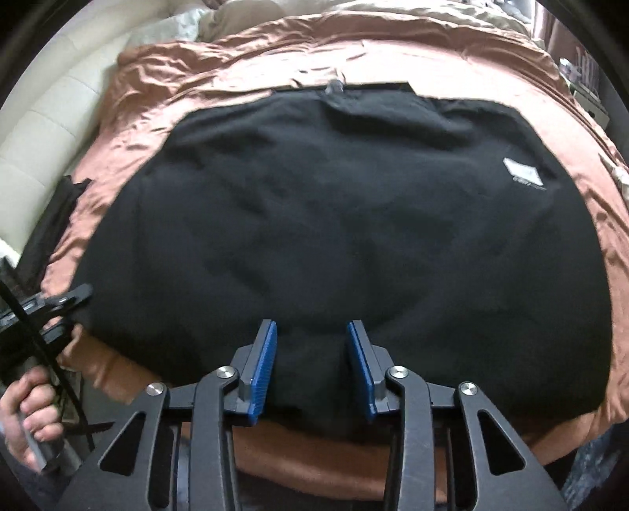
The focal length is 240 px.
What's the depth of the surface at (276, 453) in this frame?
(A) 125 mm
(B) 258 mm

A

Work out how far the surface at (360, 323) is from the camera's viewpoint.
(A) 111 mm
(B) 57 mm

A

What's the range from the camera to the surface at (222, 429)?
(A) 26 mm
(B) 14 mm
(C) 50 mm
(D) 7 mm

C

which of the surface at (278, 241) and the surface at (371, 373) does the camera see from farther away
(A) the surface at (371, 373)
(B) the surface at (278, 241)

B

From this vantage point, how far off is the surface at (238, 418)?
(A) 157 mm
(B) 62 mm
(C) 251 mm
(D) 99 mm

B

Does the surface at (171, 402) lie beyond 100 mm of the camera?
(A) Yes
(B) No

B

